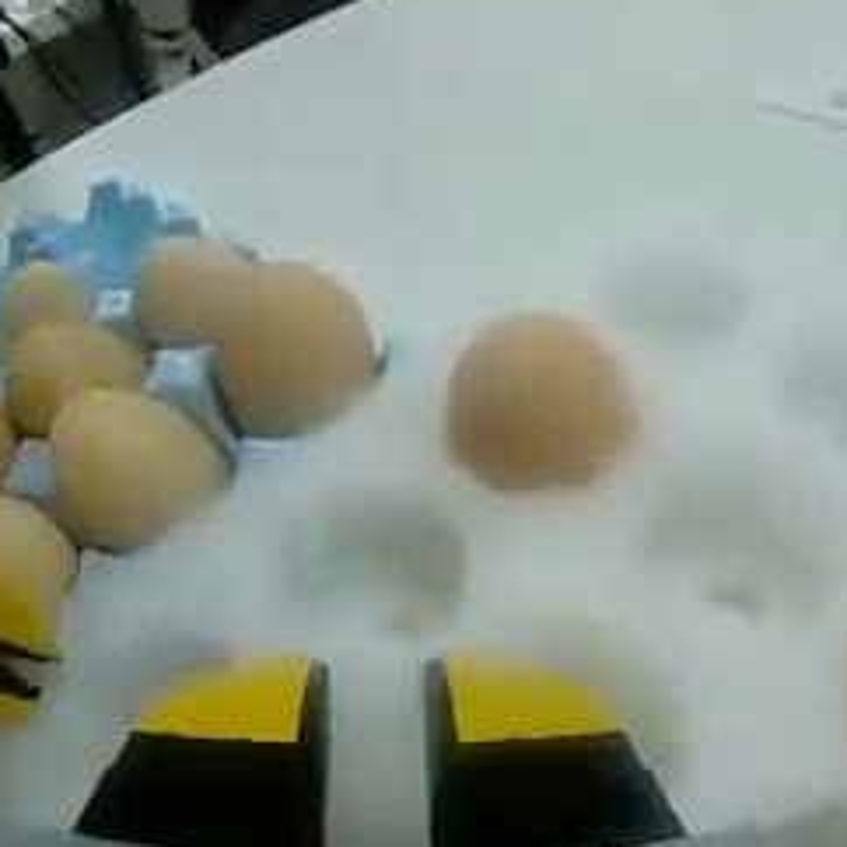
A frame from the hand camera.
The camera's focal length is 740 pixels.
**Question:** Do you know how wide the smooth tan egg at (540,418) is?
(A) 0.021m
(B) 0.040m
(C) 0.011m
**Answer:** (B)

